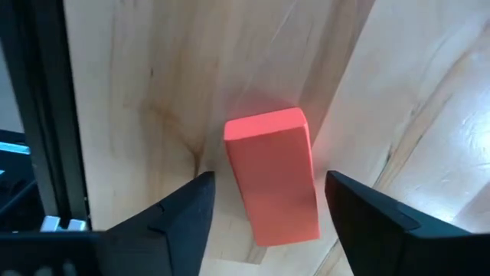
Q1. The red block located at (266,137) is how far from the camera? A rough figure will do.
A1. 9 cm

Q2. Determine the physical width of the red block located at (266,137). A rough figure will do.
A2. 3 cm

